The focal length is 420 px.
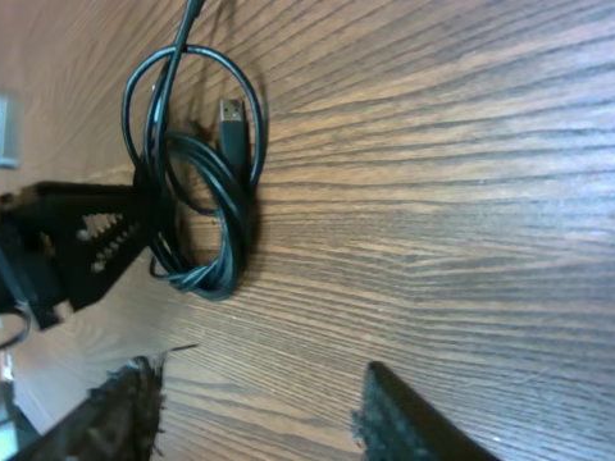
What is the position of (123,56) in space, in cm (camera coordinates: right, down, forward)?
(-15.2, -14.4, 32.9)

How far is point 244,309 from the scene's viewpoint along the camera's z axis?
0.258 metres

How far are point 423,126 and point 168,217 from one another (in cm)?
18.1

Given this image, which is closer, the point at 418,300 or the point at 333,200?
the point at 418,300

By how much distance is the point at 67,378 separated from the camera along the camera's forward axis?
54.2 cm

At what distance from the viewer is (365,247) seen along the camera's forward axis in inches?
7.56

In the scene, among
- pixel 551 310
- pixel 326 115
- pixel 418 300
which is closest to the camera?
pixel 551 310

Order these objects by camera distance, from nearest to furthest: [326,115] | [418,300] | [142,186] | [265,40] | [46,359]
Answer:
1. [418,300]
2. [326,115]
3. [265,40]
4. [142,186]
5. [46,359]

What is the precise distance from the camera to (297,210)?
0.715ft

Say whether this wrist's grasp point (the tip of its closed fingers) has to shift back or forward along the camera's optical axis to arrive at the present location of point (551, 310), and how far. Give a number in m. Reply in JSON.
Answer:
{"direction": "forward", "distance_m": 0.051}

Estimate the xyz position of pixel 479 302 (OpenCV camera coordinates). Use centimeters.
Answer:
(6.4, 2.7, 16.1)

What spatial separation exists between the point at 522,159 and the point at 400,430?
4.32 inches

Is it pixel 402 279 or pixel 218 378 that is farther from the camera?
pixel 218 378

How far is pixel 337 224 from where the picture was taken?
0.661 feet

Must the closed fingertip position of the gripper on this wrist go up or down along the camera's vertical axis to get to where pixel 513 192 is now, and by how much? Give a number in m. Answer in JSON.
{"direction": "up", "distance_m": 0.047}

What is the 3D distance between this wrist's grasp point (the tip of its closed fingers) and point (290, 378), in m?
0.150

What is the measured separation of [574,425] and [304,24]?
195 mm

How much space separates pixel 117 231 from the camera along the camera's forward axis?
0.248 metres

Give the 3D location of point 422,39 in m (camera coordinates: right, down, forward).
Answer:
(0.044, -0.074, 0.164)

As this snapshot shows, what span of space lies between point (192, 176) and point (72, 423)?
23.1 cm

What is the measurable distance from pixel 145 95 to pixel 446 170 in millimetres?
245

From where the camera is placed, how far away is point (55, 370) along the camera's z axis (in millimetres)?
580

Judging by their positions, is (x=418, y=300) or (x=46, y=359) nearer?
(x=418, y=300)

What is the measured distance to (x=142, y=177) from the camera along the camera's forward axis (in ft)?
0.890

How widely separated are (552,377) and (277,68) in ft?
0.588

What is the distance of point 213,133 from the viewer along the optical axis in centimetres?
25.8

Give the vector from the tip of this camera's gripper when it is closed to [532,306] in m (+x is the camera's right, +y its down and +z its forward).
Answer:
(0.086, -0.008, 0.055)
